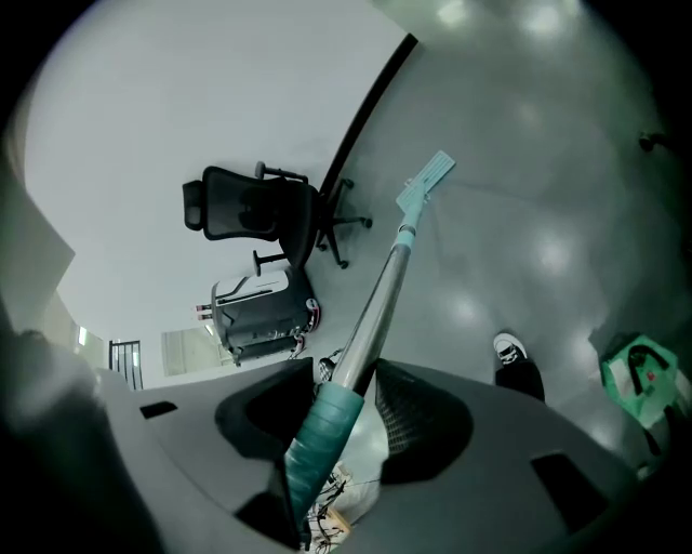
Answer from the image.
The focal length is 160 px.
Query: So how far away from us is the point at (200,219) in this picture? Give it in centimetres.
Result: 84.3 centimetres.
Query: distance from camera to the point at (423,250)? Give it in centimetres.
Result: Roughly 75.0 centimetres from the viewpoint.
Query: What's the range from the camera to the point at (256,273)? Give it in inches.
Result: I'd estimate 35.8 inches.
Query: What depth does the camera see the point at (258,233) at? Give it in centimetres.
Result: I'd estimate 108.2 centimetres.
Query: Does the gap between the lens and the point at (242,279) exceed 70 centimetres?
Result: yes
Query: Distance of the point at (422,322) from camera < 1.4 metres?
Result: yes
